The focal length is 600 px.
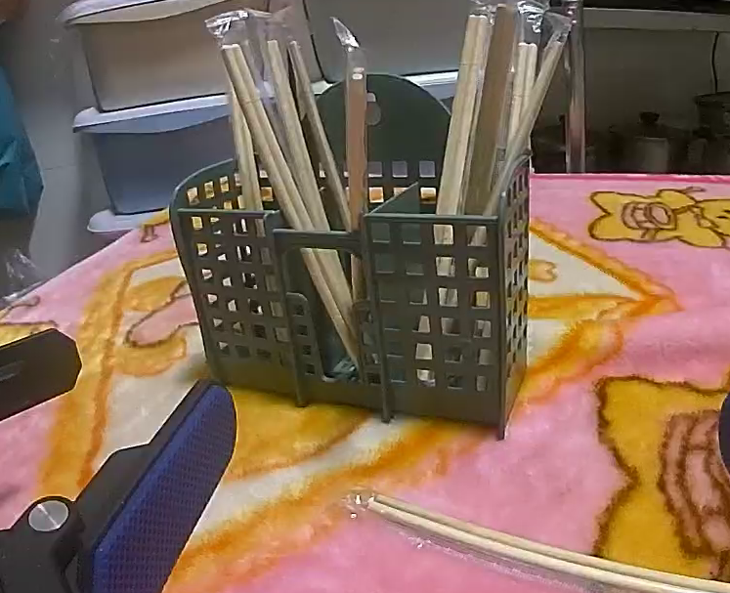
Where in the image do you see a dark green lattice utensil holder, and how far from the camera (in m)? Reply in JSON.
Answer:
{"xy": [357, 286], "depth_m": 0.281}

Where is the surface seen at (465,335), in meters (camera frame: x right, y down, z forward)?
(0.044, 0.018, 0.265)

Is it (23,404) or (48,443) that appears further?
(48,443)

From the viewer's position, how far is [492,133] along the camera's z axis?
268 millimetres

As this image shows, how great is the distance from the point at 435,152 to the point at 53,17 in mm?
1085

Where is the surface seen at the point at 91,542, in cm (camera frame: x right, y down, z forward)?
(-4.0, 3.5, 7.4)

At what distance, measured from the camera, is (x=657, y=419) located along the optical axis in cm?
26.3

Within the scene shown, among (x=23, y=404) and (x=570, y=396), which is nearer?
(x=23, y=404)

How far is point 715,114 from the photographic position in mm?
926

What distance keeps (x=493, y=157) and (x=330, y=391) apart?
0.476 feet

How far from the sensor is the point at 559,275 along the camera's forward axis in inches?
16.84

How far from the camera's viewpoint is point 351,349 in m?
0.300

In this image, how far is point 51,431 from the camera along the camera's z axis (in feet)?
1.031

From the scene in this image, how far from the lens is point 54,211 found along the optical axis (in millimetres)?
1173

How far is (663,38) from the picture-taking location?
44.96 inches

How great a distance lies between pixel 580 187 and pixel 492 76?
42.2cm

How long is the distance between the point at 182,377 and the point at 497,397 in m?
0.195

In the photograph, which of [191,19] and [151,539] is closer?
[151,539]
